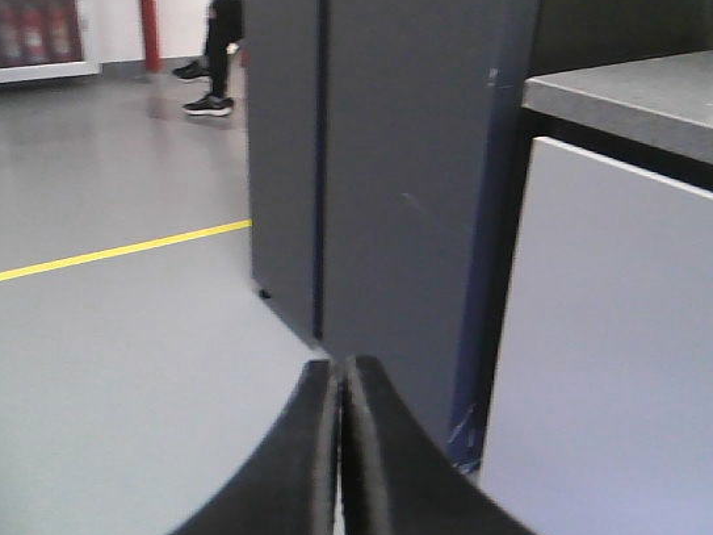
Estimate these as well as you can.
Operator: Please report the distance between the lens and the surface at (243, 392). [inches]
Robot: Estimated at 58.0 inches.
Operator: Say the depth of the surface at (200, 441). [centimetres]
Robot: About 133.4 centimetres.
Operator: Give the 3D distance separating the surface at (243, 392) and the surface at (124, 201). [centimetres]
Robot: approx 123.7 centimetres
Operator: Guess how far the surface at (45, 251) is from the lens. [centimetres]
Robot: 203.5 centimetres or so.
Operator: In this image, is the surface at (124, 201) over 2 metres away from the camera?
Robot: yes
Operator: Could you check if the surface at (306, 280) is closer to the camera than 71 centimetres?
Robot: no
